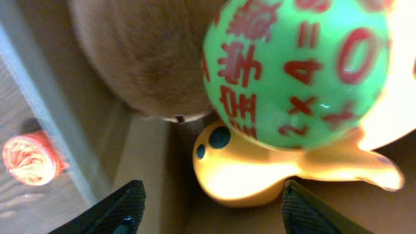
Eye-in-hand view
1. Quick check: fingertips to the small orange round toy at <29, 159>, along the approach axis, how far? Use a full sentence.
Looking down the gripper's axis, the fingertips are behind the small orange round toy at <29, 159> by 89 mm.
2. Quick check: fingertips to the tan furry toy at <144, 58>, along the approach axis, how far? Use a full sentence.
Looking down the gripper's axis, the fingertips are behind the tan furry toy at <144, 58> by 18 mm.
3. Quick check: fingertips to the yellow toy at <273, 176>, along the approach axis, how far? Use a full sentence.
Looking down the gripper's axis, the fingertips are behind the yellow toy at <273, 176> by 12 mm.
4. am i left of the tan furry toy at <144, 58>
no
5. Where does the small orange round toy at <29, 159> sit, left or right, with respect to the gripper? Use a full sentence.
Relative to my fingers, the small orange round toy at <29, 159> is on my left.
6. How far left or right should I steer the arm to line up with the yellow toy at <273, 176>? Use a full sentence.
To be in line with the yellow toy at <273, 176>, the fingertips should slide 33 mm to the right.
